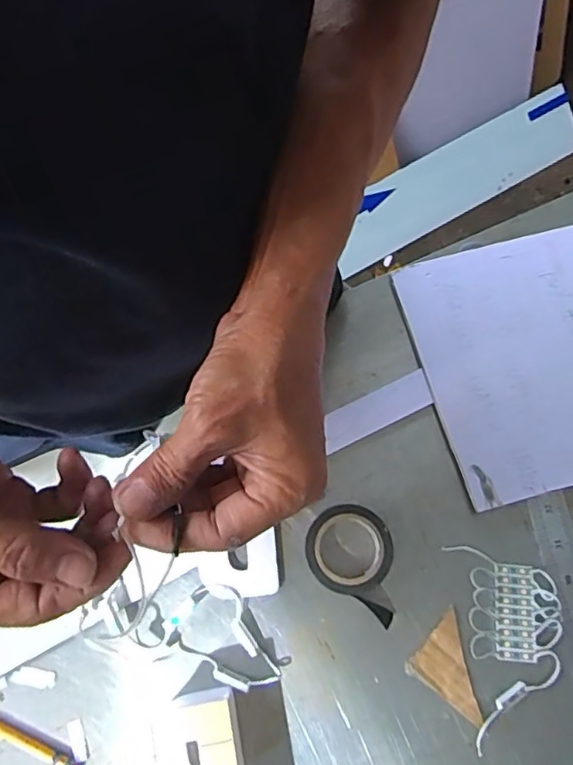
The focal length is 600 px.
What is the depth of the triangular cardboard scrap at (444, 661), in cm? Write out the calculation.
Edge pixels: (446, 611), (478, 728)
Real size ≈ 8.4 cm
Size in pixels = sqrt((478 - 446)^2 + (728 - 611)^2) = 121 px
Depth = focal length * real size / size in pixels = 600 * 8.4 / 121 = 41.7 cm
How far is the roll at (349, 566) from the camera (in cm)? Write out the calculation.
Edge pixels: (329, 507), (387, 628)
Real size ≈ 9.6 cm
Size in pixels = sqrt((387 - 329)^2 + (628 - 507)^2) = 134 px
Depth = focal length * real size / size in pixels = 600 * 9.6 / 134 = 43.0 cm
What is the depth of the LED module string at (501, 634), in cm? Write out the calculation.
Edge pixels: (447, 546), (482, 757)
Real size ≈ 14.7 cm
Size in pixels = sqrt((482 - 447)^2 + (757 - 546)^2) = 214 px
Depth = focal length * real size / size in pixels = 600 * 14.7 / 214 = 41.2 cm
